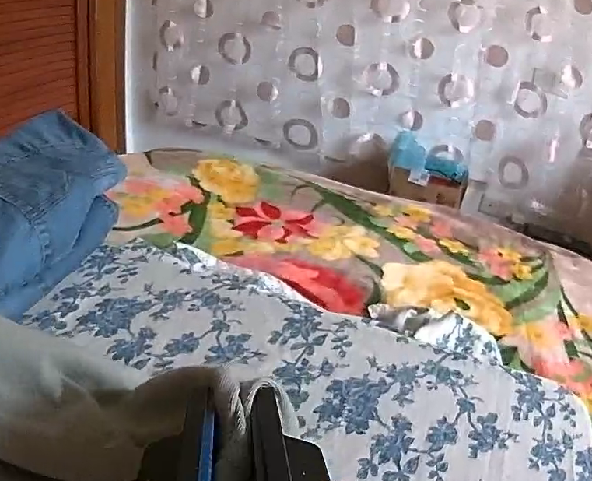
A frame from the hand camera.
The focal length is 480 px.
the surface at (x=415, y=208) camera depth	1.5 meters
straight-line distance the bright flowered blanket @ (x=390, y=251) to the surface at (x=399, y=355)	0.8 meters
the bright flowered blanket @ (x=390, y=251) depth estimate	1.3 meters
